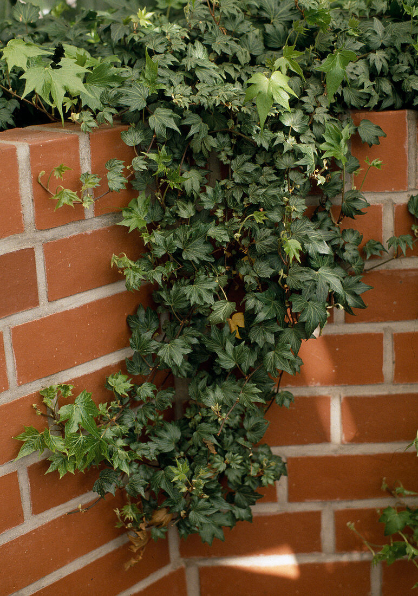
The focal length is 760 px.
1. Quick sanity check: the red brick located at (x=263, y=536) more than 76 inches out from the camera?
No.
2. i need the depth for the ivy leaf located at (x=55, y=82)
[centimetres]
92.7 centimetres.
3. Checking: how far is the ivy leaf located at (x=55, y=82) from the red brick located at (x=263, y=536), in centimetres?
71.7 centimetres.
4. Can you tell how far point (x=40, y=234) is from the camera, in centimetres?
93.3 centimetres.
